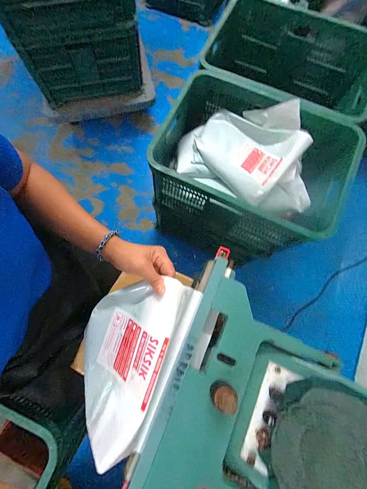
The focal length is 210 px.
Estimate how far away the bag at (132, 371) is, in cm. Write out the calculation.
Edge pixels: (175, 279), (97, 473)
Real span ≈ 35.7 cm
Apparent span = √((175 - 97)² + (473 - 279)²) = 209 px
Depth = focal length · real span / apparent span = 210 · 35.7 / 209 = 35.9 cm
